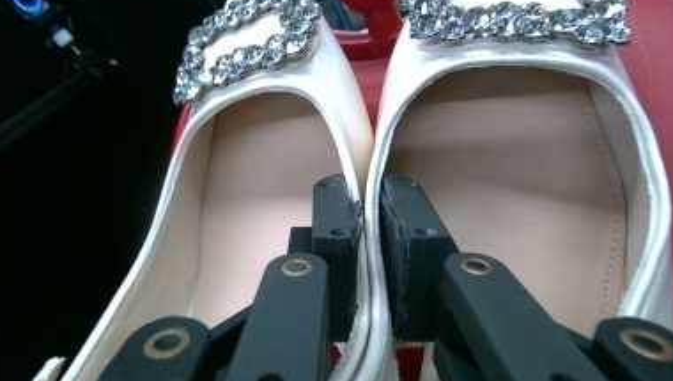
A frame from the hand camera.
Input: which is deeper the surface at x=13, y=126 or the surface at x=133, y=197
Output: the surface at x=133, y=197
Input: which is deeper the surface at x=190, y=20 or the surface at x=360, y=362
Output: the surface at x=190, y=20
Input: which is deeper the surface at x=7, y=114 or the surface at x=286, y=305
Output: the surface at x=7, y=114
